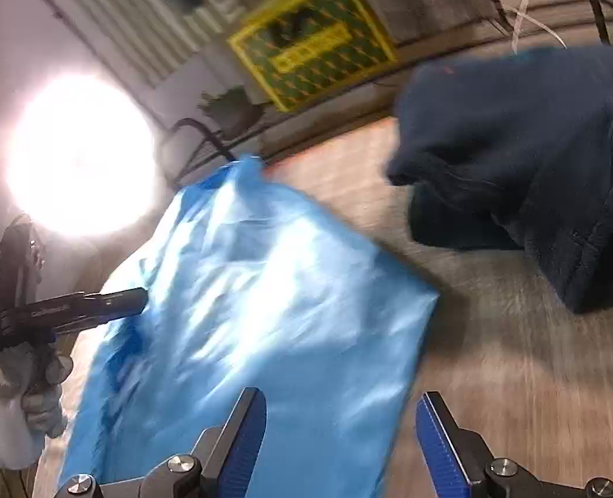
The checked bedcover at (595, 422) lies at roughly 11.5 centimeters from the camera.
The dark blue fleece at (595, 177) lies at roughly 13.8 centimeters from the camera.
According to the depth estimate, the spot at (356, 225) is 31.1 centimeters from the camera.
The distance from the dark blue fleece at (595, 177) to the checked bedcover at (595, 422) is 12.3 centimeters.
